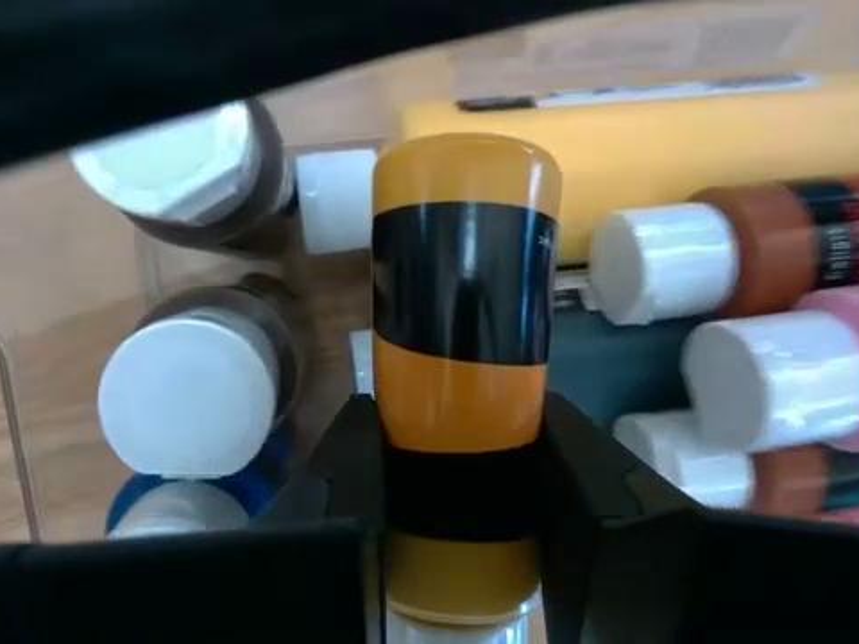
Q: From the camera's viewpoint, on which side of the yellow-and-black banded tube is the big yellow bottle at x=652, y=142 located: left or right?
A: right
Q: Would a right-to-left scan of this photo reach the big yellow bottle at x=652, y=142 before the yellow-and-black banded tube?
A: yes
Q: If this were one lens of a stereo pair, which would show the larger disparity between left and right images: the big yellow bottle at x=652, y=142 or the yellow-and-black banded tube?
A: the yellow-and-black banded tube
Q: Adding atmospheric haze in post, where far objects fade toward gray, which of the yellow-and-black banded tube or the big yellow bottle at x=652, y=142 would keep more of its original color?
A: the yellow-and-black banded tube
